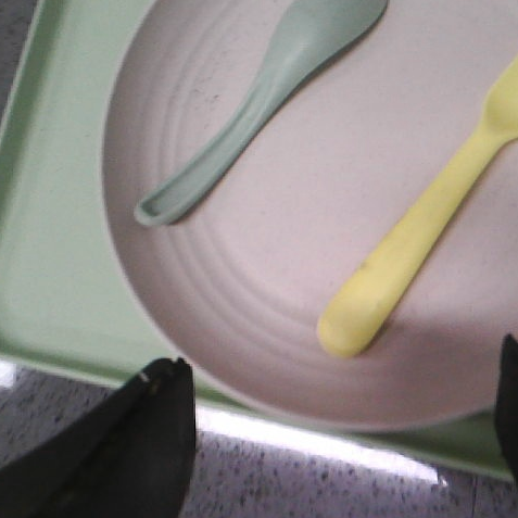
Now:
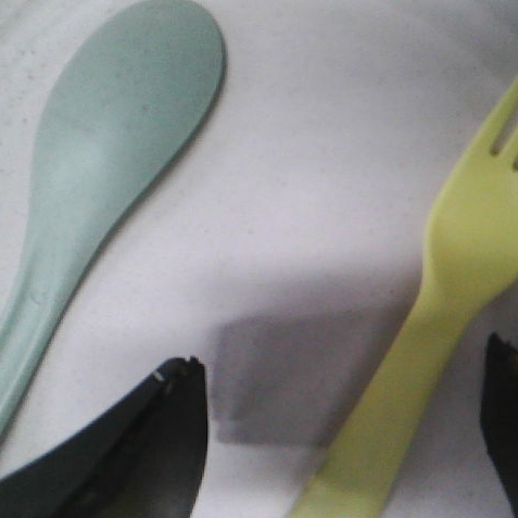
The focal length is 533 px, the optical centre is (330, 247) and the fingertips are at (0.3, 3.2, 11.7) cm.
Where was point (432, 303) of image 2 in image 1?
[480, 138]
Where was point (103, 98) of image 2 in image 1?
[325, 1]
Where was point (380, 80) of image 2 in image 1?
[472, 21]
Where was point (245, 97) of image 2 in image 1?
[395, 21]
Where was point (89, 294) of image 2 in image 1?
[279, 119]
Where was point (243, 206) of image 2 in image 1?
[379, 80]
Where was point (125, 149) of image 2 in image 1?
[329, 29]
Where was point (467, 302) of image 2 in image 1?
[502, 138]
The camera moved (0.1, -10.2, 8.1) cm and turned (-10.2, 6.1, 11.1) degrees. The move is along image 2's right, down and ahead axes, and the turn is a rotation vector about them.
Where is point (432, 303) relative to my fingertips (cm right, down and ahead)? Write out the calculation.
Same point in image 1: (480, 138)
Lens distortion: small
Corrected for the turn = (480, 138) rotated by (10.2, -6.1, -11.1) degrees = (394, 15)
Shift in y = 15 − 303 = -288 px
Pixels from centre = 15 − 247 = -232 px
Depth = (focal length × move down − pixels from centre × move ahead) ÷ shift = (533 × (-10.2) − (-232) × 8.1) ÷ (-288) = (-5436.6 − (-1879.2)) ÷ (-288) = -3557.4 ÷ (-288) = 12.4 cm
Right of the camera = (x − centre x) × depth ÷ focal length = (432 − 330) × 12.4 ÷ 533 = 2.4 cm
Down from the camera = (y − centre y) × depth ÷ focal length = (303 − 247) × 12.4 ÷ 533 = 1.3 cm
From the fingertips = (right, down, depth) − fingertips = (2.4, 1.3, 12.4) − (0.3, 3.2, 11.7) = (2.1, -1.9, 0.7) cm
Between the fingers? maybe
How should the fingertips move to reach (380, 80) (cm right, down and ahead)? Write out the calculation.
Same point in image 1: (472, 21)
Lens distortion: small
Corrected for the turn = (472, 21) rotated by (10.2, -6.1, -11.1) degrees = (365, -116)
Shift in y = -116 − 80 = -196 px
Pixels from centre = -116 − 247 = -363 px
Depth = (focal length × move down − pixels from centre × move ahead) ÷ shift = (533 × (-10.2) − (-363) × 8.1) ÷ (-196) = (-5436.6 − (-2940.3)) ÷ (-196) = -2496.3 ÷ (-196) = 12.7 cm
Right of the camera = (x − centre x) × depth ÷ focal length = (380 − 330) × 12.7 ÷ 533 = 1.2 cm
Down from the camera = (y − centre y) × depth ÷ focal length = (80 − 247) × 12.7 ÷ 533 = -4.0 cm
From the fingertips = (right, down, depth) − fingertips = (1.2, -4.0, 12.7) − (0.3, 3.2, 11.7) = (0.9, -7.2, 1.0) cm
Between the fingers? no
